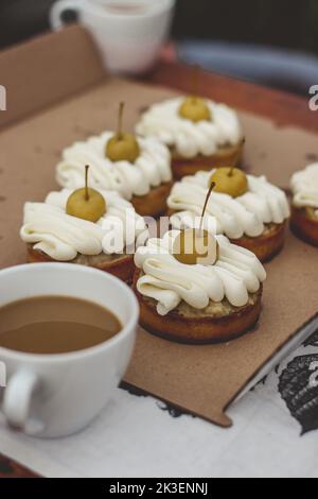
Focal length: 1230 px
What is the distance between the camera and the pastry with whipped cream near 197,291? Tell me briefly.

I'd estimate 735 mm.

How far back from the lens is the whipped cream swirl near 196,277? Tell me briefly.

It's about 739 mm away.

For the log: distance between the pastry with whipped cream near 197,291 and the yellow cherry near 196,243? Tell me briefly.

31 mm or so.

What's the z-distance of the yellow cherry near 196,243 from the camera? Tell me briefly.

It's 747 mm away.

What's the depth of pixel 75,214 in this frame? Tell me briefly.

Roughly 794 mm.

I'd like the distance from the camera to pixel 284,153. Tell me briefly.

Looks like 963 mm.

What distance separates pixel 245,323 from the camera? Tell me briefly.

It's roughly 752 mm from the lens.

